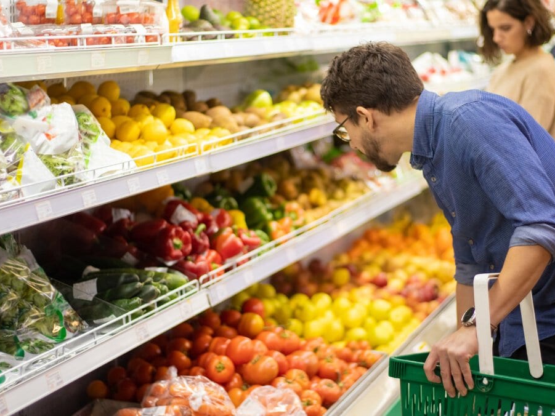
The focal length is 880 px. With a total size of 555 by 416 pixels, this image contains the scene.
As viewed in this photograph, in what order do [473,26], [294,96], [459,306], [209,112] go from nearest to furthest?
[459,306] < [209,112] < [294,96] < [473,26]

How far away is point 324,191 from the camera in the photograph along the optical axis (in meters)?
4.73

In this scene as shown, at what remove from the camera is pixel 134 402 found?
3.22m

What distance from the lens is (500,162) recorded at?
1.83m

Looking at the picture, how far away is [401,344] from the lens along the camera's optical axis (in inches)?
156

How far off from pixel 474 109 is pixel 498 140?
0.10m

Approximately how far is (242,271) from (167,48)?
3.17ft

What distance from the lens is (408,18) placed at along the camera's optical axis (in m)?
5.39

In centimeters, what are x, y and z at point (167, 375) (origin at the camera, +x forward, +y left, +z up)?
(324, 40, -61)

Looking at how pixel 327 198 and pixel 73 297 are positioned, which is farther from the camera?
pixel 327 198

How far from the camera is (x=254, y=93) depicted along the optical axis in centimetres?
435

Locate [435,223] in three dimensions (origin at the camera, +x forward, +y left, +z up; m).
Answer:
(6.22, -1.13, -0.11)

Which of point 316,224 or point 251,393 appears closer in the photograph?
point 251,393

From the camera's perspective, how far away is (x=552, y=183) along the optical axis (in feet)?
6.24

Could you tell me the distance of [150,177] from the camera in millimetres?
2617

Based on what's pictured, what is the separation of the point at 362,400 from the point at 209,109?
1368 millimetres

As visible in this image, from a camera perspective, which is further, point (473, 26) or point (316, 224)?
point (473, 26)

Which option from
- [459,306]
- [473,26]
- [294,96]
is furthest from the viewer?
[473,26]

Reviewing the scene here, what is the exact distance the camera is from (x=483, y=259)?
216 centimetres

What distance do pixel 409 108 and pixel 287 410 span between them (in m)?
1.47

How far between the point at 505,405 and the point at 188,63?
2.13 metres

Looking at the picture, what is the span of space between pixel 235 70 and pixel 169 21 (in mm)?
1607

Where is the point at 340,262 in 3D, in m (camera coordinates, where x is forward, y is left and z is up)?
(5.13, -0.37, -0.32)
